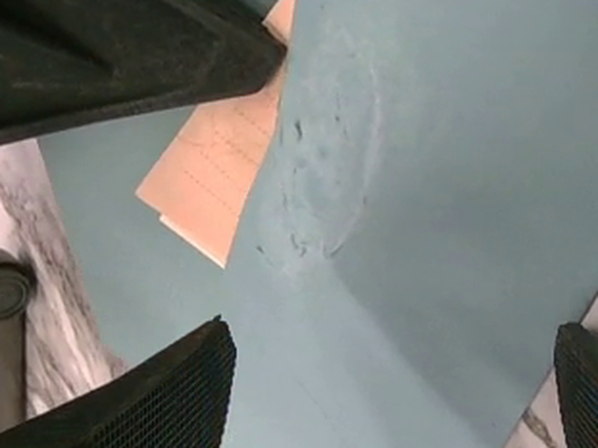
> what depth is pixel [131, 412] at
Answer in centimetres. Return JSON.
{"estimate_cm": 10.3}
> Compute the depth of pixel [373, 216] in camera coordinates. Answer in centimetres. Return JSON.
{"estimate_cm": 17.2}
> From where this photo was taken, how far away is pixel [354, 445]? Answer in centimetres. Return JSON.
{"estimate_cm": 19.7}
> What distance is pixel [41, 56] from the camera at? Answer in centimetres. Return JSON.
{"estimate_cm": 16.7}
